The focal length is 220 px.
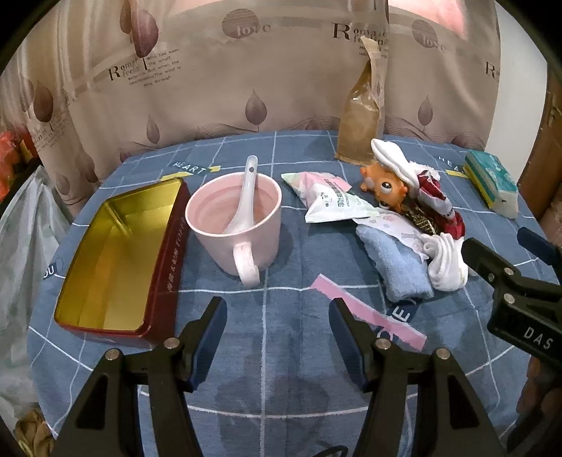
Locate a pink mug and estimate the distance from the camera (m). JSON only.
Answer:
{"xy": [265, 241], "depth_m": 0.197}

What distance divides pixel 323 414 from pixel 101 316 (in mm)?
284

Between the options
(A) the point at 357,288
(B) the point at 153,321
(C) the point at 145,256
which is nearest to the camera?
(B) the point at 153,321

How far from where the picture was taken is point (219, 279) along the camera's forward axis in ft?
0.762

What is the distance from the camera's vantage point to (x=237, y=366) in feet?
0.541

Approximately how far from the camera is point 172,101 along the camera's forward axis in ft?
1.301

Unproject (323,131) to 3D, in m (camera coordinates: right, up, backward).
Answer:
(0.112, 0.267, -0.464)

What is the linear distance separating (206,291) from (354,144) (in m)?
0.335

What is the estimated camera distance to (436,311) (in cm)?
17.9

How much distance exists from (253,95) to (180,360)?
0.517 metres

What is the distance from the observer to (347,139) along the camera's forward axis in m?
0.338

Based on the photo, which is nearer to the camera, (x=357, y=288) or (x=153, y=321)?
(x=153, y=321)

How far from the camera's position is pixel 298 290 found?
0.702 feet

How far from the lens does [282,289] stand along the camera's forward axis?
0.216 meters

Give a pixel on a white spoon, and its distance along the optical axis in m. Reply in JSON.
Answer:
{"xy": [242, 197], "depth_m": 0.231}

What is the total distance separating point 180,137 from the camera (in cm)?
48.0

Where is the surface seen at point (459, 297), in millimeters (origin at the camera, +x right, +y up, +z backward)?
(217, -65, -182)

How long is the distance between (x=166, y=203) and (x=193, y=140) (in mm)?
265

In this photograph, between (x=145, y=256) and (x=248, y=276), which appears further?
(x=145, y=256)
